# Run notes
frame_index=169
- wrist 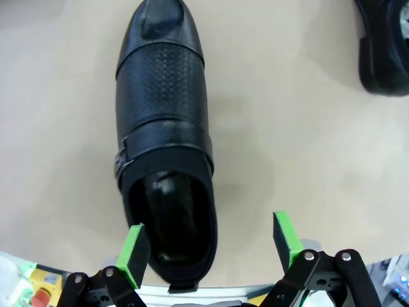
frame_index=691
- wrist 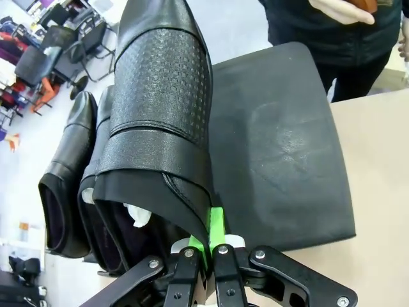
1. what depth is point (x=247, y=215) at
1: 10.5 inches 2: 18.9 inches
1
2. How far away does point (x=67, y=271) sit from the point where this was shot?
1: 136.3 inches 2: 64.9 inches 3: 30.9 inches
2
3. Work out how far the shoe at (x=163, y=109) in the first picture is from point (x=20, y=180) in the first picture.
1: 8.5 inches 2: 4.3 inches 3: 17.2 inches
1
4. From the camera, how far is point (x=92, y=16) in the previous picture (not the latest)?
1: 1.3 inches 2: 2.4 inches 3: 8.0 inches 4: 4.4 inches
3
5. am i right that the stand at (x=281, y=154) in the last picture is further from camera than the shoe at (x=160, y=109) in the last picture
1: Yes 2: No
1
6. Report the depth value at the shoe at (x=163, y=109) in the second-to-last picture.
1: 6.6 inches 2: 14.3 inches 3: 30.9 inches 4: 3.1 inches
1
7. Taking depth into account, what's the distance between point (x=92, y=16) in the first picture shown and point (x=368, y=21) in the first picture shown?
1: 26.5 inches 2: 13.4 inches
2
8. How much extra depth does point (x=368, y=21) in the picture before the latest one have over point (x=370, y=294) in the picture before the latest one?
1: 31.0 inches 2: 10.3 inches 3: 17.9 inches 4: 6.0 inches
4
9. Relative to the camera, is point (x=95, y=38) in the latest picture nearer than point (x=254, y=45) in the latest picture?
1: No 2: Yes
1
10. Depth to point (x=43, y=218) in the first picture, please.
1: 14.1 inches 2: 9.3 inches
2
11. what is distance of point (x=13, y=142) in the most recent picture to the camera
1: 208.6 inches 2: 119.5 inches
2
